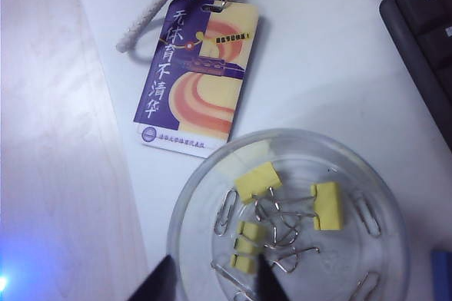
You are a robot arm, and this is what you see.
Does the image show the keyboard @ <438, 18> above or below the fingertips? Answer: above
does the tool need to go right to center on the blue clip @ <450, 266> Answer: yes
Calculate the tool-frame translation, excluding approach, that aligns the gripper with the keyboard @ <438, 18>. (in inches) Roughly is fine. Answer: 4 inches to the right / 1 inch up
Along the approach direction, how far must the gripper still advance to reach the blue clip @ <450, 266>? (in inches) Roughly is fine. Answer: 2 inches
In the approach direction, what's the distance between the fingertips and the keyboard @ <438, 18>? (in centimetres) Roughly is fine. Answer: 14 centimetres
